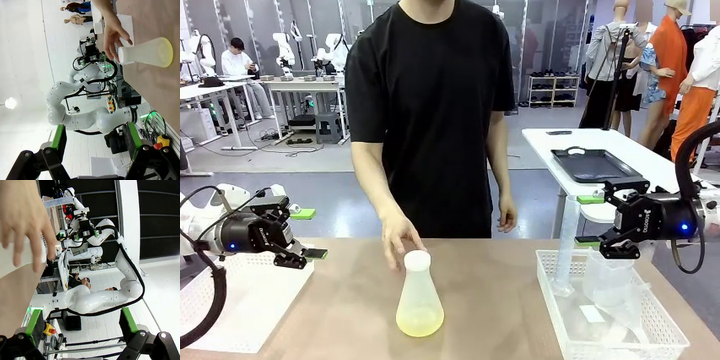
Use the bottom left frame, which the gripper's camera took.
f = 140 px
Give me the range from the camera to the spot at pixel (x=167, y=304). 3.31 metres.
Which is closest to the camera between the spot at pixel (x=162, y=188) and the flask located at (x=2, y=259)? The flask located at (x=2, y=259).
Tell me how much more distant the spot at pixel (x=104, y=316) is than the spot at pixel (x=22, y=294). 2.72 metres.
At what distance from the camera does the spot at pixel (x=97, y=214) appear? 4.43 metres.
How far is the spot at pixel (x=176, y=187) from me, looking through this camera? 4.00 metres.
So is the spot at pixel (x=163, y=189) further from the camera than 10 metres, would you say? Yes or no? No.
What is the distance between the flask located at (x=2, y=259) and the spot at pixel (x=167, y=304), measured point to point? 3.89 metres.
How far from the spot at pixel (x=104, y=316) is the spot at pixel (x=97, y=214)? 3.21 metres.
